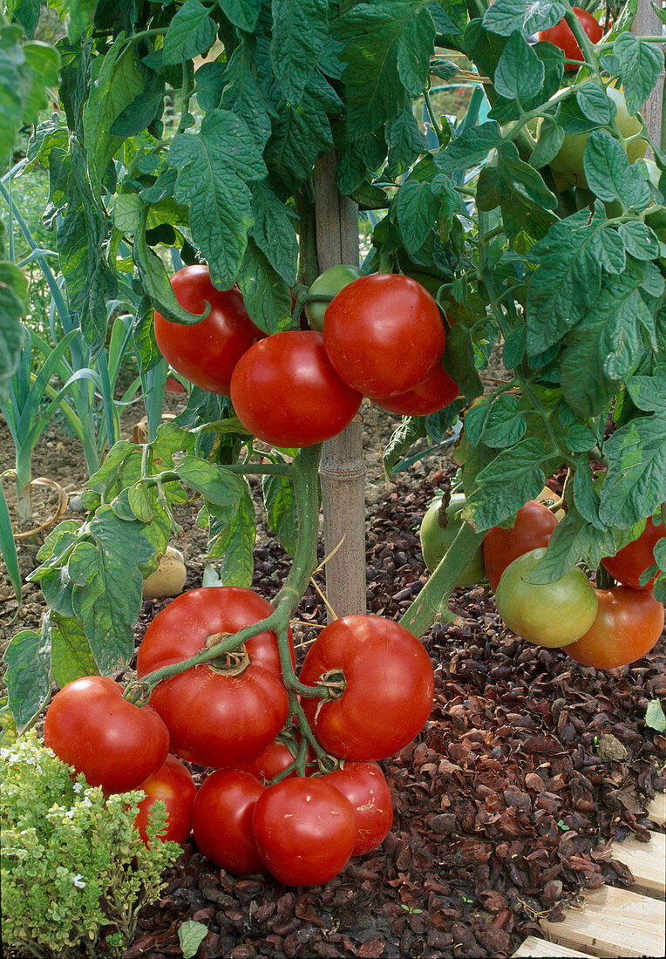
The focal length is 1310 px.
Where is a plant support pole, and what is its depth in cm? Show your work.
Location: (349, 442)
Edges: (334, 151), (349, 615)
Apparent size = √((349 − 334)² + (615 − 151)²) = 464 px
Physical size ≈ 31.8 cm
Distance from the camera = focal length × physical size ÷ apparent size = 1310 × 31.8 ÷ 464 = 89.8 cm
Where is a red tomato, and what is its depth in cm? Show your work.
Location: (210, 691)
Edges: (196, 590), (233, 765)
Apparent size = √((233 − 196)² + (765 − 590)²) = 179 px
Physical size ≈ 10.7 cm
Distance from the camera = focal length × physical size ÷ apparent size = 1310 × 10.7 ÷ 179 = 78.3 cm
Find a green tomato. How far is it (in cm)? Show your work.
Location: (546, 603)
Edges: (498, 585), (594, 622)
Apparent size = √((594 − 498)² + (622 − 585)²) = 103 px
Physical size ≈ 6.4 cm
Distance from the camera = focal length × physical size ÷ apparent size = 1310 × 6.4 ÷ 103 = 81.4 cm
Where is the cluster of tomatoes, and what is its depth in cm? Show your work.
Location: (254, 736)
Edges: (44, 727), (412, 738)
Apparent size = √((412 − 44)² + (738 − 727)²) = 368 px
Physical size ≈ 22.4 cm
Distance from the camera = focal length × physical size ÷ apparent size = 1310 × 22.4 ÷ 368 = 79.7 cm
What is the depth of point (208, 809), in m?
0.80
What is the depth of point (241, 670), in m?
0.79
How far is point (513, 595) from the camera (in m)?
0.82
